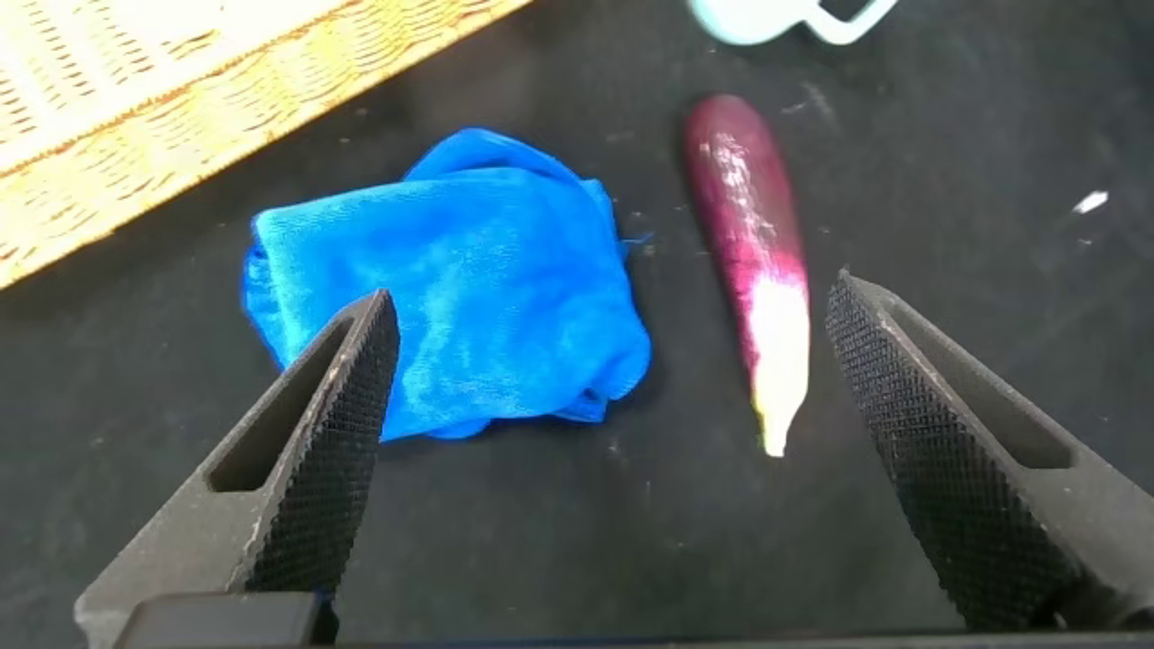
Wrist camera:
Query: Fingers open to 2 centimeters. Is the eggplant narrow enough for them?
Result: No
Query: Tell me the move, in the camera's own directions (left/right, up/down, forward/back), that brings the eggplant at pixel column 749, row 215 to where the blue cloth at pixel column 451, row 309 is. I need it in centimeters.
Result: 12.9 to the left, 4.3 down, 3.3 back
